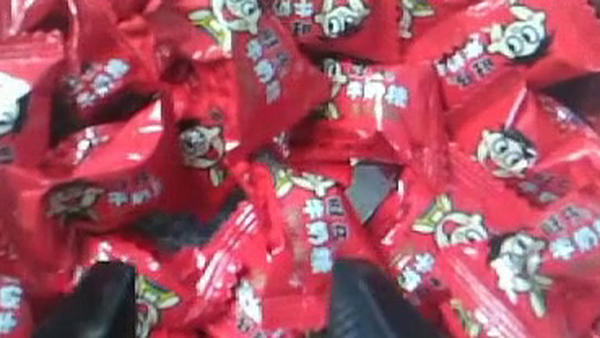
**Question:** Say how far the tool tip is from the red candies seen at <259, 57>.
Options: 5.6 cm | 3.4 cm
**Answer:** 5.6 cm

